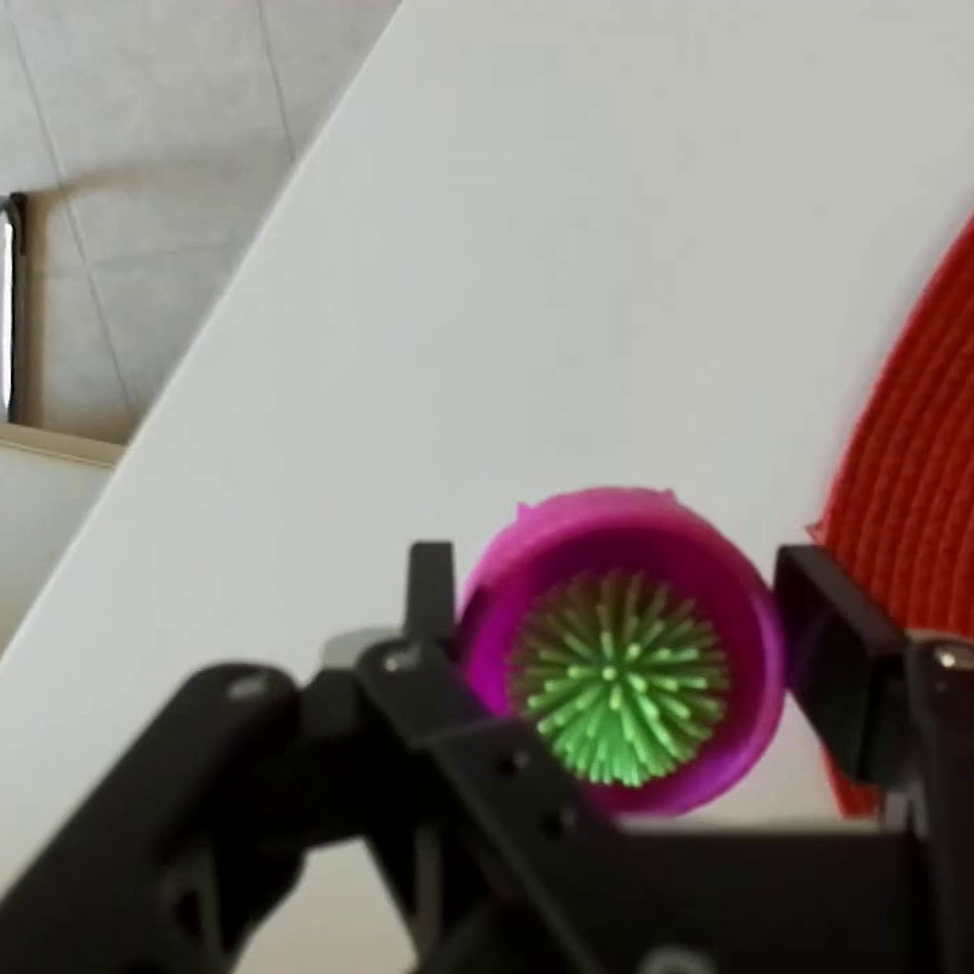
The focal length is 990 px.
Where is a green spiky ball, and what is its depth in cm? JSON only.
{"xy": [620, 678], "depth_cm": 16.8}
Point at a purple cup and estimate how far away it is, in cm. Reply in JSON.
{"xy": [608, 529], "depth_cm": 16.5}
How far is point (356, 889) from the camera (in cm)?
31.0
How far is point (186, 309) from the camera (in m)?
1.006
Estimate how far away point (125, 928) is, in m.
0.082
